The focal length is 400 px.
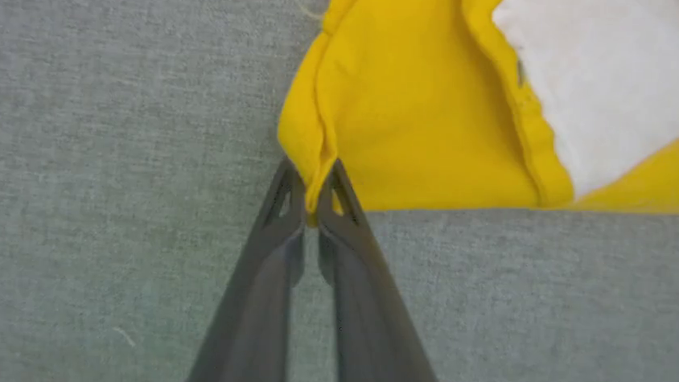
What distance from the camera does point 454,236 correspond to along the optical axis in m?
0.113

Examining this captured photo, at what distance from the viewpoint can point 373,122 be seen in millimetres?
104

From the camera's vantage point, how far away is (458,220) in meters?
0.113

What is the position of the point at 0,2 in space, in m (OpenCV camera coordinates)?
(-0.093, -0.051, 0.091)

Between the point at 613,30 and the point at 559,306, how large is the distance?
7.7cm

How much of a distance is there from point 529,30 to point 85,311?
5.57 inches

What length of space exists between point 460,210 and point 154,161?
0.084 m

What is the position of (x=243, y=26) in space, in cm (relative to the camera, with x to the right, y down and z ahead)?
(-2.6, -4.5, 10.1)

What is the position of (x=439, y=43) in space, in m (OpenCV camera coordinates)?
(0.027, -0.041, 0.106)

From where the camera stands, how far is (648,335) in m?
0.123

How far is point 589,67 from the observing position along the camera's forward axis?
0.106 meters

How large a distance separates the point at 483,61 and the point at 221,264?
90 mm

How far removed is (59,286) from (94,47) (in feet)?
0.218

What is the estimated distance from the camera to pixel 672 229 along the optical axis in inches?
4.73

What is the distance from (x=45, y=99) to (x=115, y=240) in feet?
0.142

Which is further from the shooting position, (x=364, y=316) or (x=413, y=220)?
(x=413, y=220)

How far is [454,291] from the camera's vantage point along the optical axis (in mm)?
116

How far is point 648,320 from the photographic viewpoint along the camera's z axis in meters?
0.123

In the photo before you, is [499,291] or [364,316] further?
[499,291]

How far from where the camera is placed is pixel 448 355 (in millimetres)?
119

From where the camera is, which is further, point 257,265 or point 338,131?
point 338,131
